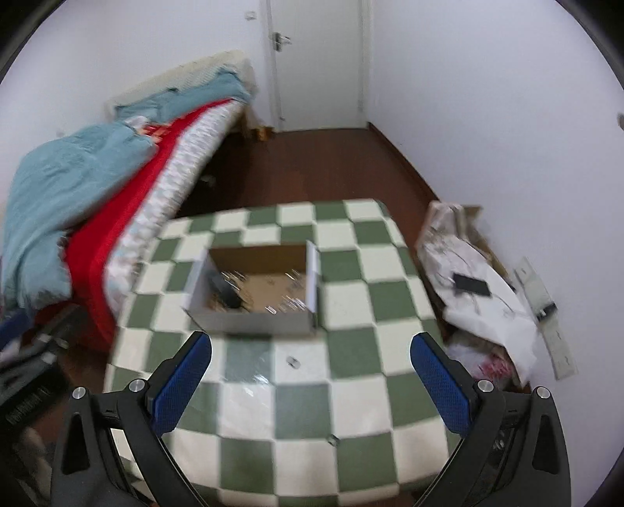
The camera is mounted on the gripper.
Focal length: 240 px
**camera to the cardboard box seen at [254, 296] distance pls
(in centimeters)
(Use "missing" if it's out of view.)**
Approx. 38.0 cm

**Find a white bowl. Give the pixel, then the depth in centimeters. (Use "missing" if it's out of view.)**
missing

**Does this frame include the checked table? Answer yes or no.**
Yes

